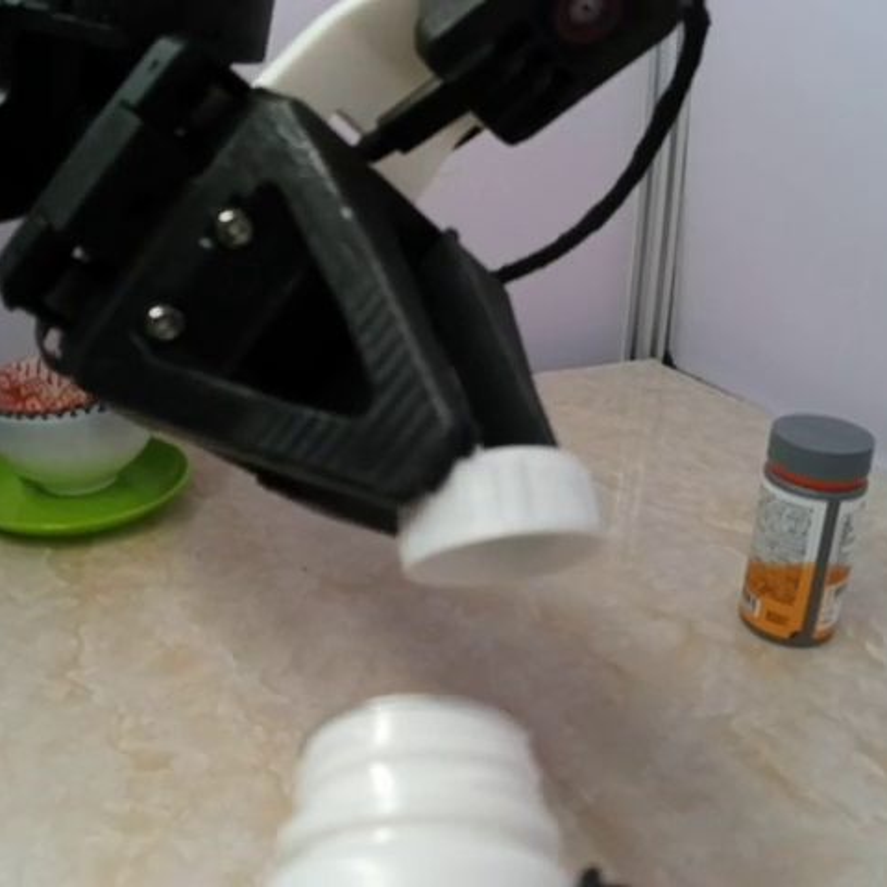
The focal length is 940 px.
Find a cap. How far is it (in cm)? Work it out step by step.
Location: (819, 448)
Opposite edges: (772, 437), (871, 459)
Size in pixels = √((871 − 772)² + (459 − 437)²) = 101 px
Physical size ≈ 4.8 cm
Depth = focal length × physical size / size in pixels = 940 × 4.8 / 101 = 44.7 cm
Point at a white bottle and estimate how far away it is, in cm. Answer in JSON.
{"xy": [416, 786], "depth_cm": 8.4}
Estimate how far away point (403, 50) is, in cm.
19.3
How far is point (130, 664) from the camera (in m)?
0.44
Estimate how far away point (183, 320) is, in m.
0.16
